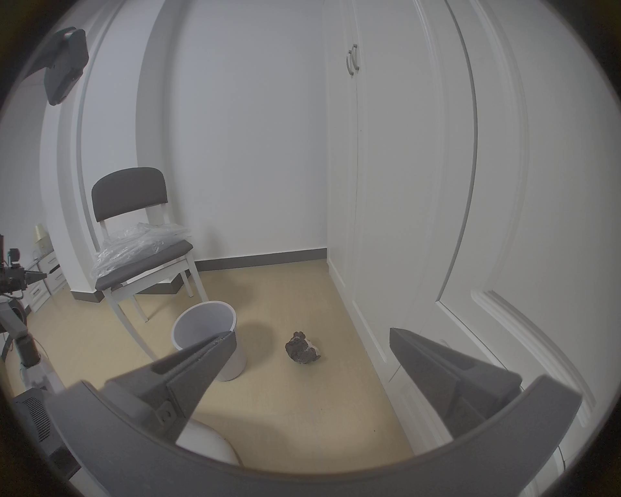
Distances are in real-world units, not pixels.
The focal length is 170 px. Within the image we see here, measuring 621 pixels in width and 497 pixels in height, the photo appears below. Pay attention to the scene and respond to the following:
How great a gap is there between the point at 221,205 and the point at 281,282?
658mm

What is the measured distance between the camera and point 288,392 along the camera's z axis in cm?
46.4

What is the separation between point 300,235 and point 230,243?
51.9 centimetres

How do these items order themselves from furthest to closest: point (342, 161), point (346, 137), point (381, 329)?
point (342, 161), point (346, 137), point (381, 329)

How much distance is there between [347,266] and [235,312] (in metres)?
0.625

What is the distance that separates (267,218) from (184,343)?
34.51 inches

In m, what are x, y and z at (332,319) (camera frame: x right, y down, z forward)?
(0.107, 0.343, 0.778)

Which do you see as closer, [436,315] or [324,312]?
[436,315]

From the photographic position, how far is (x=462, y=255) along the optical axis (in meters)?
0.195

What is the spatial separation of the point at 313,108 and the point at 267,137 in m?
0.351

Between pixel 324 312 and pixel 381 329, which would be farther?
pixel 324 312

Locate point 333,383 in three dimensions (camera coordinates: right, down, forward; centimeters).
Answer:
(8.5, 47.6, 49.3)

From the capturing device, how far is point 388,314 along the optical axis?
41.7cm

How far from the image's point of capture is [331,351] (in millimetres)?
614

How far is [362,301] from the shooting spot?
59.7 cm

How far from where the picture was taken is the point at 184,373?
0.147 feet

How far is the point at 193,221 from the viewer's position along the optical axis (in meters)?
1.028

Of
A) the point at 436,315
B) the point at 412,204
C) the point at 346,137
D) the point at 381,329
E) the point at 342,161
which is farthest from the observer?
the point at 342,161

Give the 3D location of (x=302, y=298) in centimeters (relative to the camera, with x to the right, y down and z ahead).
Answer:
(-4.0, 28.1, 92.2)

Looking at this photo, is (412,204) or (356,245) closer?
(412,204)

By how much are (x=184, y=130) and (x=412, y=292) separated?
55.79 inches

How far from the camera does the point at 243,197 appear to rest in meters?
1.035

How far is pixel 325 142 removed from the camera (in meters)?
0.974
